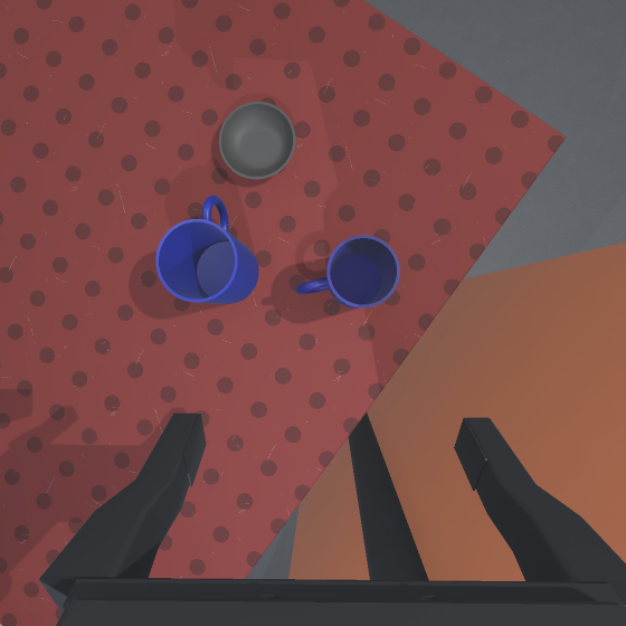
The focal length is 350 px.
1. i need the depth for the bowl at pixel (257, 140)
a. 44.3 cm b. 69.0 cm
a
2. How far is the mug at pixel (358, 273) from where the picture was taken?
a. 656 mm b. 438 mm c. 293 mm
b
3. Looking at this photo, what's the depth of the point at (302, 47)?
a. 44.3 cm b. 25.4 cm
a
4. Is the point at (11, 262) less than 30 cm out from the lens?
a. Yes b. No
b
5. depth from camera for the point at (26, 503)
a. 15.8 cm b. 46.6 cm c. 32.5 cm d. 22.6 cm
b
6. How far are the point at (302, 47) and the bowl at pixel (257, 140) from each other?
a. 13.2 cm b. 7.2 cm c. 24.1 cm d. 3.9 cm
a
